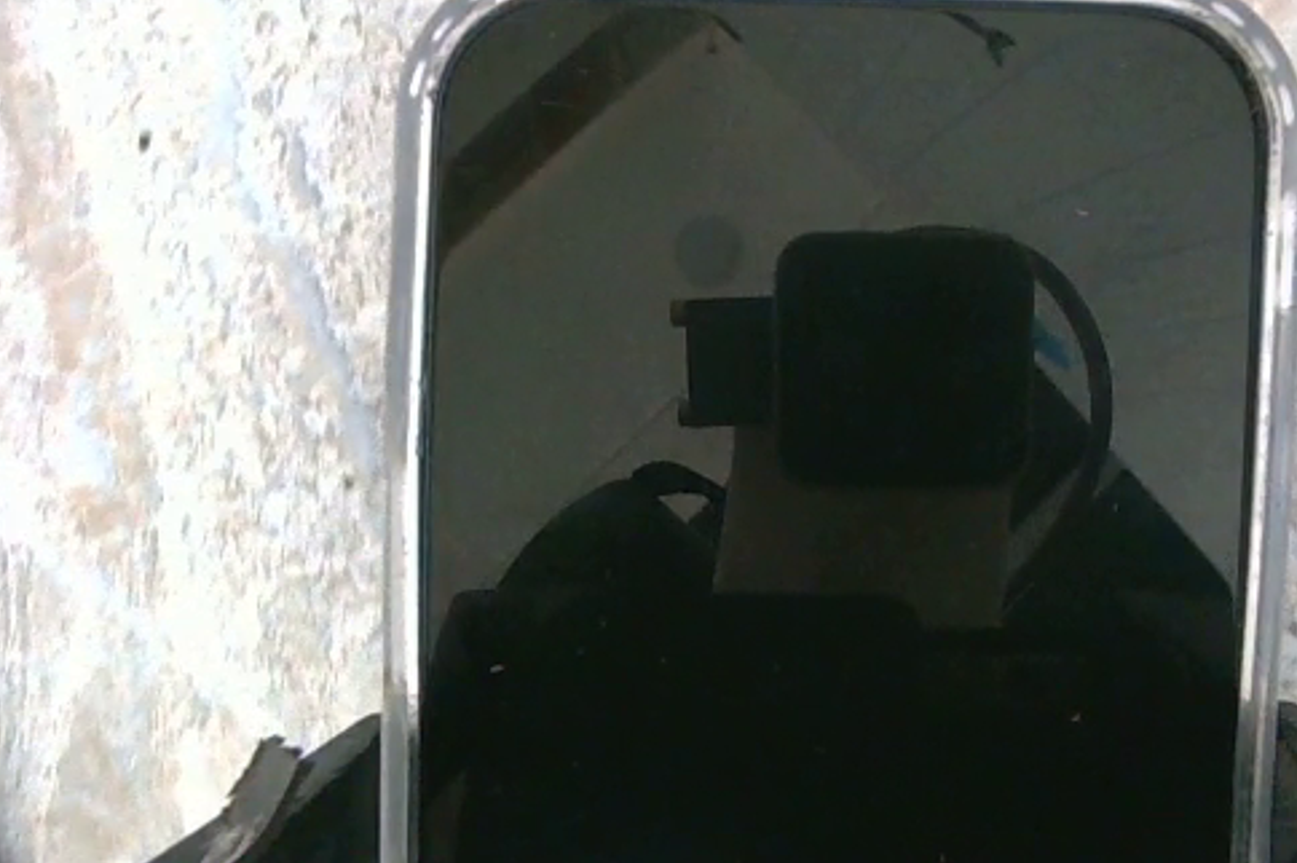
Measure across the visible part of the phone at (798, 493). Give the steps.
Physical size: about 7.5 cm
Edge pixels: (395, 487), (1285, 501)
Apparent size = sqrt((1285 - 395)^2 + (501 - 487)^2) = 890 px
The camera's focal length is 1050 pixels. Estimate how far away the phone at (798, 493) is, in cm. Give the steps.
Distance = focal length * physical size / apparent size = 1050 * 7.5 / 890 = 8.8 cm
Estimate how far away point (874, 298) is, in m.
0.089
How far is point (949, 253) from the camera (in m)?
0.089
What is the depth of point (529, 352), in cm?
9.0
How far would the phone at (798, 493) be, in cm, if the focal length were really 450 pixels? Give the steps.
Distance = focal length * physical size / apparent size = 450 * 7.5 / 890 = 3.8 cm
